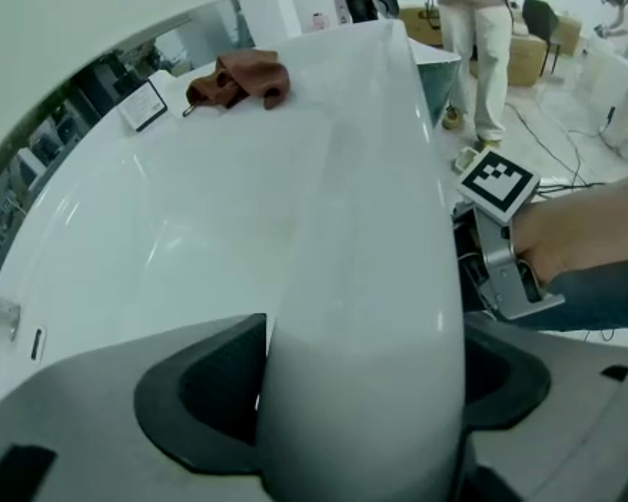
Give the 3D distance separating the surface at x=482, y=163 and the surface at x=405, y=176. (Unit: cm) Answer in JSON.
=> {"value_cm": 14.3}
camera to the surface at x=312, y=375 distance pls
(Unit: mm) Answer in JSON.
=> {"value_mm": 86}
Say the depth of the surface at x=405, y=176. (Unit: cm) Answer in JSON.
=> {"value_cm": 9.7}
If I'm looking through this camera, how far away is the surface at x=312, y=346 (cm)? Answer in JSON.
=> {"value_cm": 9.2}
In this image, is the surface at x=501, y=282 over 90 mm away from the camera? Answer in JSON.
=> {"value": true}
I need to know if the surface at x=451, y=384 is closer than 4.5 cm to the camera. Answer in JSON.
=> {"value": false}
